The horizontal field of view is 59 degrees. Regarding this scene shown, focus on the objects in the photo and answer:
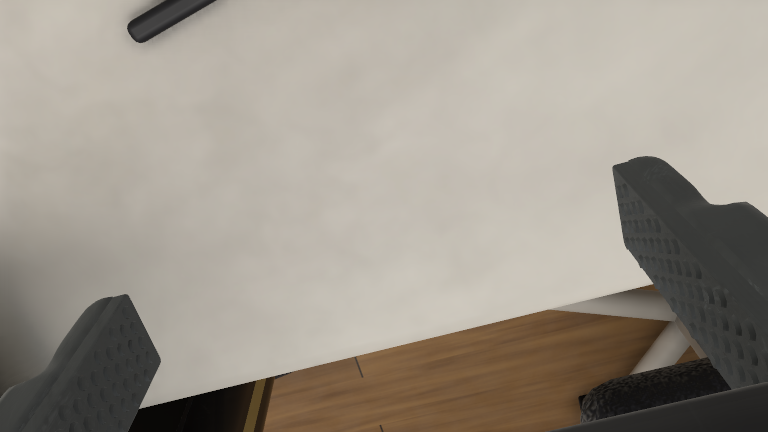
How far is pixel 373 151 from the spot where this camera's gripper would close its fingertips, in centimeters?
19.6

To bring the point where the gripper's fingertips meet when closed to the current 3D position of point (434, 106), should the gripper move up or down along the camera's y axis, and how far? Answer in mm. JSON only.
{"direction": "up", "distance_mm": 66}

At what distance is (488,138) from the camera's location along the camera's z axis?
1.130 ft

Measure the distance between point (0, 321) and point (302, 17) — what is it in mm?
244

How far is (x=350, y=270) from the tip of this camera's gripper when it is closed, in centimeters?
22.0

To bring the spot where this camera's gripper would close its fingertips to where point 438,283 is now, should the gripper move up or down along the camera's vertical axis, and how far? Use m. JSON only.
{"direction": "down", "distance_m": 0.025}

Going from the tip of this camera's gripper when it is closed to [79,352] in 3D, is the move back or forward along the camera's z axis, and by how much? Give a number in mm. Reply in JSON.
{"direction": "back", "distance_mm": 19}

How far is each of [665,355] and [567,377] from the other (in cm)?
21.0

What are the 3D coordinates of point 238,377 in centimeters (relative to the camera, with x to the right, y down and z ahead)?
(-8.6, 9.5, 40.5)

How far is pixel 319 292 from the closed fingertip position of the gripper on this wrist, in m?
0.229

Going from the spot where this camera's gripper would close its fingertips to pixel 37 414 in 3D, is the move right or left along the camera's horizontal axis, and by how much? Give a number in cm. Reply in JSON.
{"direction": "left", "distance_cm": 5.8}

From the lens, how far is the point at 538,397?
1.336 meters

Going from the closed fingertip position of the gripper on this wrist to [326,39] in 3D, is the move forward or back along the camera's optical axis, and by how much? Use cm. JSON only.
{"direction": "forward", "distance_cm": 16.8}

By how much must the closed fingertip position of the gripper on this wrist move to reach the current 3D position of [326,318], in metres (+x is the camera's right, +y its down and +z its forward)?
(-0.030, 0.046, 0.232)

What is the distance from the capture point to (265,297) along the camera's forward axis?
0.381 meters

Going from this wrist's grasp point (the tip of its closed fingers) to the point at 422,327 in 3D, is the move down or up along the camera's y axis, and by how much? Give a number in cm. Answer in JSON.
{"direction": "down", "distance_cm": 5.2}

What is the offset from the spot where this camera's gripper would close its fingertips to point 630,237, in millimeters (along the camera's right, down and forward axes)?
(55, -7, -10)

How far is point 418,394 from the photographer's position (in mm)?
1331

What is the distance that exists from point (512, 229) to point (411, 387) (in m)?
1.012

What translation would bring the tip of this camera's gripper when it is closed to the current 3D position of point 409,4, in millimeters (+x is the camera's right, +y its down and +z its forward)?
(14, -110, 162)
